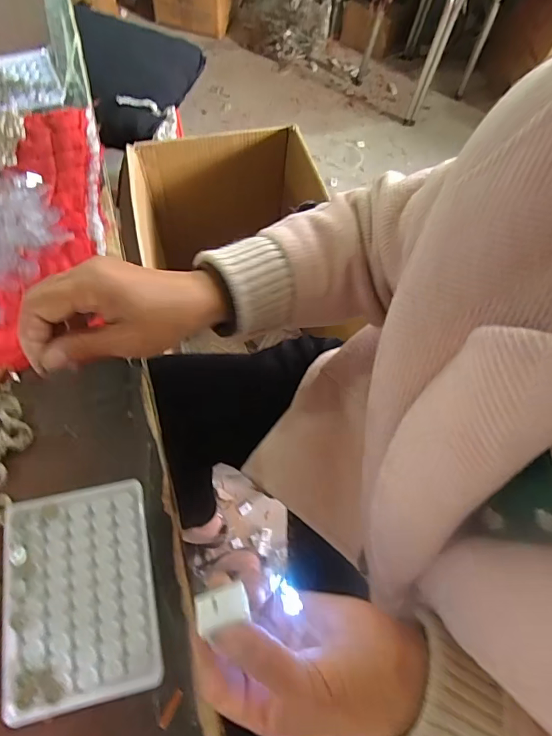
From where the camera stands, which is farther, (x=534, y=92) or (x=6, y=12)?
(x=6, y=12)

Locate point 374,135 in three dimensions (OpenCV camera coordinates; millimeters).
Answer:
(360, -848, 1582)

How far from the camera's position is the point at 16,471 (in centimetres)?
33.5

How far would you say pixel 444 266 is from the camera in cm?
22.9

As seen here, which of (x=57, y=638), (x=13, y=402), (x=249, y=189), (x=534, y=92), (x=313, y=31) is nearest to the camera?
(x=534, y=92)

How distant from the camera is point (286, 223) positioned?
36.1 cm

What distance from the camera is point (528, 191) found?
7.67 inches

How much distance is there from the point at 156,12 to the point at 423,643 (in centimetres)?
229.7

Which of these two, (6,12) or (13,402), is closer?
(13,402)

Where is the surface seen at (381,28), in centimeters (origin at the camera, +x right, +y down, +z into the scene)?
(39.8, -128.0, 163.5)

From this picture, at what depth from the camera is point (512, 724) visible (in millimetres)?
238

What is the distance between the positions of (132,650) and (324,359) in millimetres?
341

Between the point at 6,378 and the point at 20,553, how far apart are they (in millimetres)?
137

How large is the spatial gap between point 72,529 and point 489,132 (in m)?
0.356

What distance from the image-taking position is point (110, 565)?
0.304 metres

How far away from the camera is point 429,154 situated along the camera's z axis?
1.597m

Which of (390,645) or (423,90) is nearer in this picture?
(390,645)

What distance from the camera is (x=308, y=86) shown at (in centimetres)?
165.4

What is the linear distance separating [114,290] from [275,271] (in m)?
0.119

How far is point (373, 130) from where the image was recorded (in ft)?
5.241

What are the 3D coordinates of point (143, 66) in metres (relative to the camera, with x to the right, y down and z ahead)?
(-0.321, -0.732, 1.055)

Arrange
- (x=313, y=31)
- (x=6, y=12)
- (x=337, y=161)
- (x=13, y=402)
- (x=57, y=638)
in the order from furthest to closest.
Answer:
(x=313, y=31) → (x=337, y=161) → (x=6, y=12) → (x=13, y=402) → (x=57, y=638)

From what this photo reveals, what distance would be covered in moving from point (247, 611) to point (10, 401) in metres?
0.256
